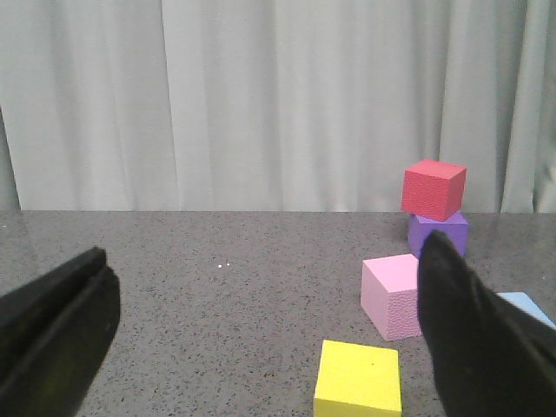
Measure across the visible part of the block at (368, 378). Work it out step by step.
Actual size: about 6.0 cm
Edge pixels: (317, 378), (399, 378)
Apparent size = 399 - 317 = 82 px
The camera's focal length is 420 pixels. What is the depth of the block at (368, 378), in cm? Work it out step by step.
Distance from the camera = focal length * actual size / apparent size = 420 * 6.0 / 82 = 30.7 cm
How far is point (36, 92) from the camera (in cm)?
70.2
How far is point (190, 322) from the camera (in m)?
0.473
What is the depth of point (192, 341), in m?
0.444
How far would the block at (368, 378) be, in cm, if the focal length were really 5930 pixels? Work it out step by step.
Distance from the camera = focal length * actual size / apparent size = 5930 * 6.0 / 82 = 433.9 cm
